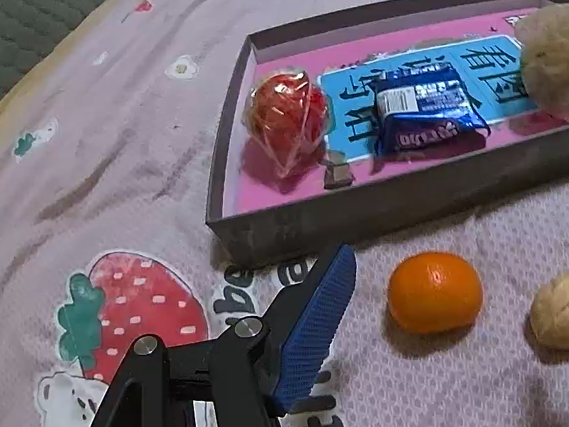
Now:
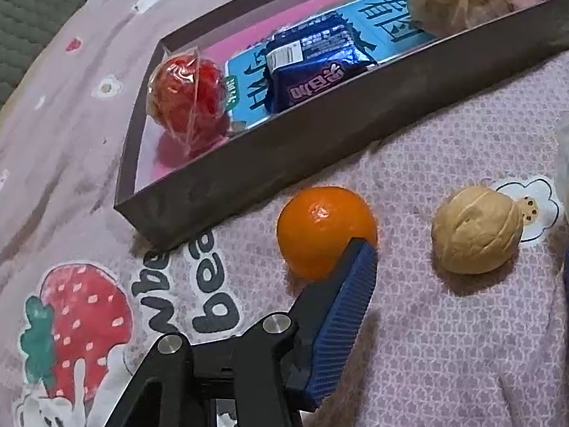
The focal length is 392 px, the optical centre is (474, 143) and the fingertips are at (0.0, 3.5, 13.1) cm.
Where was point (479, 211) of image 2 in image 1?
out of view
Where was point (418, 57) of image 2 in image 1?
[535, 140]
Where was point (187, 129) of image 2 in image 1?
[289, 155]
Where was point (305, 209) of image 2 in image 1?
[422, 272]
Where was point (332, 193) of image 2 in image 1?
[448, 261]
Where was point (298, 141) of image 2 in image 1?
[408, 197]
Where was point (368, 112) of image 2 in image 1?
[480, 182]
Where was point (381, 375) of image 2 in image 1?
[469, 424]
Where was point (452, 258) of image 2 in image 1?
[549, 336]
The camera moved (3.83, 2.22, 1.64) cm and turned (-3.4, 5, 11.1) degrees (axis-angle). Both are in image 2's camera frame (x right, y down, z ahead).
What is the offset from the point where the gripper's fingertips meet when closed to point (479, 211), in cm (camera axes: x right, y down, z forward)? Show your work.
Match in image 1: out of view, so can't triangulate
Depth ≈ 13.2 cm
Right of the camera = (x - centre x) × depth / focal length = (479 - 474) × 13.2 / 392 = 0.2 cm
Down from the camera = (y - centre y) × depth / focal length = (211 - 143) × 13.2 / 392 = 2.3 cm
Offset = (right, down, depth) - fingertips = (0.2, 2.3, 13.2) - (0.0, 3.5, 13.1) = (0.2, -1.2, 0.1) cm
Between the fingers? maybe
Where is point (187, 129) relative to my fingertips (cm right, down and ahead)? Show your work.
Match in image 1: (289, 155)
Lens distortion: too large to triangulate
Depth ≈ 16.7 cm
Right of the camera ≈ -15.1 cm
Down from the camera ≈ -0.8 cm
Offset = (right, down, depth) - fingertips = (-15.1, -0.8, 16.7) - (0.0, 3.5, 13.1) = (-15.1, -4.3, 3.6) cm
Between the fingers? no
